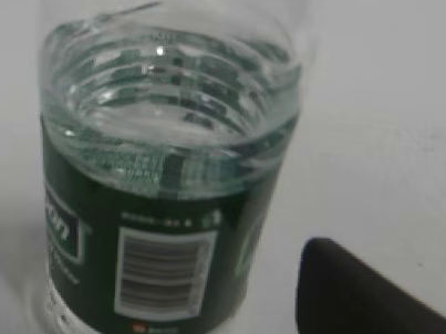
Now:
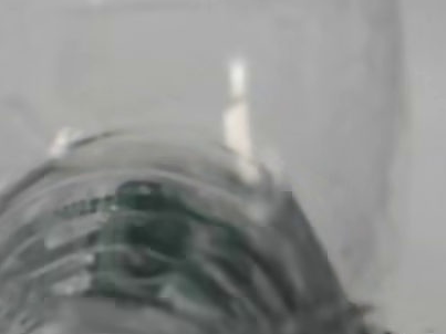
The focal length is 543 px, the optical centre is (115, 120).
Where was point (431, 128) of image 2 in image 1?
out of view
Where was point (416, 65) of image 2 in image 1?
out of view
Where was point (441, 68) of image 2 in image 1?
out of view
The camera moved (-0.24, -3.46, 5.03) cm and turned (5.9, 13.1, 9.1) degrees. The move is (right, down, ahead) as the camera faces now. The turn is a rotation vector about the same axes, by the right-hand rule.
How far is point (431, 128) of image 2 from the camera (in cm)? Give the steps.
Same point in image 1: out of view, so can't triangulate
Depth by eye: about 30.9 cm
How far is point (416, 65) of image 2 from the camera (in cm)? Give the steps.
Same point in image 1: out of view, so can't triangulate
Depth by eye: about 37.8 cm
